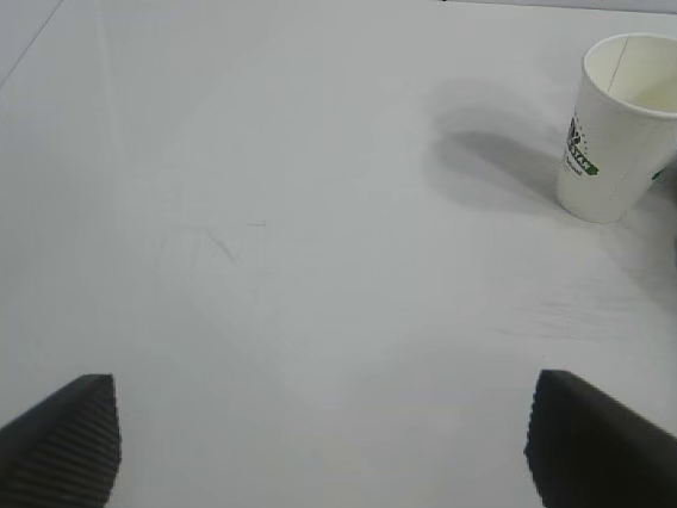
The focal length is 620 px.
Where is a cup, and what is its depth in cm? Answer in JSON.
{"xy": [639, 110], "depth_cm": 37.2}
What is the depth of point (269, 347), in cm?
41.6
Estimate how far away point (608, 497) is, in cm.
9.7
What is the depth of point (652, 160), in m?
0.407
